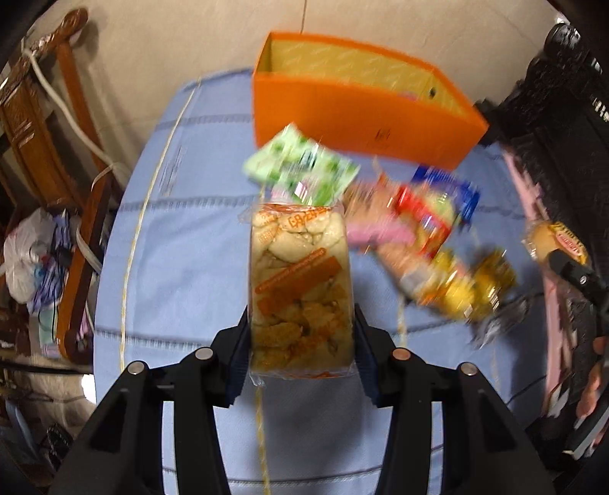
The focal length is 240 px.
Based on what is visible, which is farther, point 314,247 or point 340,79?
point 340,79

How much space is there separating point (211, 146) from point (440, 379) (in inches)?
14.05

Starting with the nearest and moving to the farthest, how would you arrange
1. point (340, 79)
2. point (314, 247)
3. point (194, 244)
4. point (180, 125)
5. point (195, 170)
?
point (314, 247) < point (194, 244) < point (195, 170) < point (180, 125) < point (340, 79)

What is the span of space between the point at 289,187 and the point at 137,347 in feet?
0.801

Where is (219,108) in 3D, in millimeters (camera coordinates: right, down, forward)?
(-144, -239, 336)

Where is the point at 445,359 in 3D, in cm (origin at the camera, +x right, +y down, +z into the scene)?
(17.2, 13.5, 22.5)

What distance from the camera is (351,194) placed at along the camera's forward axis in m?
0.248

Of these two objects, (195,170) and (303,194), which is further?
(195,170)

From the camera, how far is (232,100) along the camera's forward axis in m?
0.346

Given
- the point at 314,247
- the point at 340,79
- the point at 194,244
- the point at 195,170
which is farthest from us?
the point at 340,79

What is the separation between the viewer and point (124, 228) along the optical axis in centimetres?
24.1

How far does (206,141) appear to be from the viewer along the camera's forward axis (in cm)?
30.4

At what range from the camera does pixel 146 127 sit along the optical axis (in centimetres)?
45.4

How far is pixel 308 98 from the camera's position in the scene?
0.232 m

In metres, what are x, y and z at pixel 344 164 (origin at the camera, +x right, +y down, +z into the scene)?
(0.048, -0.100, 0.269)

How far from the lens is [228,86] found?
1.192 feet

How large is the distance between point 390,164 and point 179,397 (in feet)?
1.194

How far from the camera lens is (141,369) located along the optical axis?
0.061m

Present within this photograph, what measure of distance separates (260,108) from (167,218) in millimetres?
174

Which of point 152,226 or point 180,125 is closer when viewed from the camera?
point 152,226

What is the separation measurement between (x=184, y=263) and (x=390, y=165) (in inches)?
12.18

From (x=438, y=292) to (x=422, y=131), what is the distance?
21.7 cm

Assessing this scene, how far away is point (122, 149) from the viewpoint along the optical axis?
500mm
